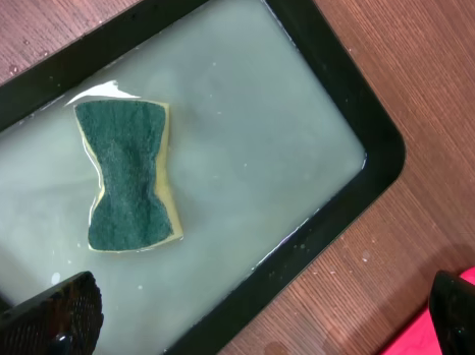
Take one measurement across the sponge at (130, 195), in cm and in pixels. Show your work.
True size ≈ 8.7 cm
Edge pixels: (121, 100), (136, 250)
Apparent size = √((136 − 121)² + (250 − 100)²) = 151 px
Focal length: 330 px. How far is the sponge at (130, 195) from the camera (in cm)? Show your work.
Distance = focal length × true size ÷ apparent size = 330 × 8.7 ÷ 151 = 19.0 cm
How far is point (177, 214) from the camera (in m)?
0.226
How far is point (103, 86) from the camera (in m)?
0.213
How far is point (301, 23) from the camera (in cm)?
23.8
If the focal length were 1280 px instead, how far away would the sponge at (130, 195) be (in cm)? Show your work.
Distance = focal length × true size ÷ apparent size = 1280 × 8.7 ÷ 151 = 73.7 cm
